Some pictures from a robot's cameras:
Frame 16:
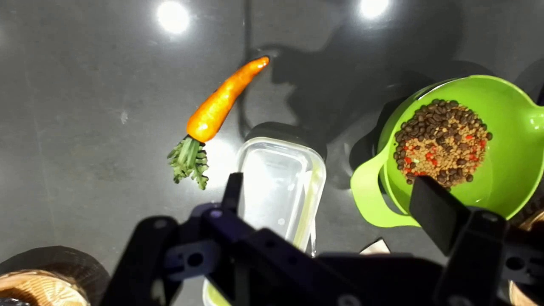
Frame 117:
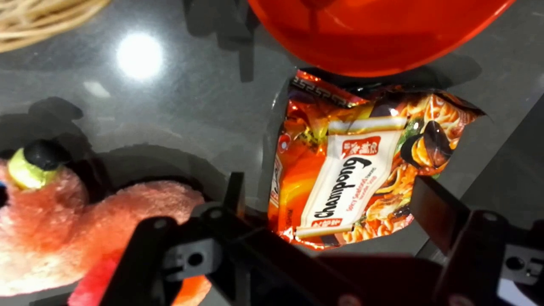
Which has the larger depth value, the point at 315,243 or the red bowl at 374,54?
The point at 315,243.
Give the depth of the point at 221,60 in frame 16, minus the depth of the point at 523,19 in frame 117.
20.7 centimeters.
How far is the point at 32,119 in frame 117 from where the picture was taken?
Approx. 18.9 centimeters.
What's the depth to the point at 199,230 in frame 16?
Approx. 11.1 centimeters.
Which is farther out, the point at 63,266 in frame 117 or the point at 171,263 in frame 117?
The point at 63,266 in frame 117.
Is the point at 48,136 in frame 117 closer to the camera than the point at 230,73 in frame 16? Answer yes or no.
Yes.
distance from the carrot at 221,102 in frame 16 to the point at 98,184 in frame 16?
Approx. 21.6 centimeters.
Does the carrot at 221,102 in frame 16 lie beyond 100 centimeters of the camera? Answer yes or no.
No.
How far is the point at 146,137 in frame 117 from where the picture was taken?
Approx. 21.4 centimeters.
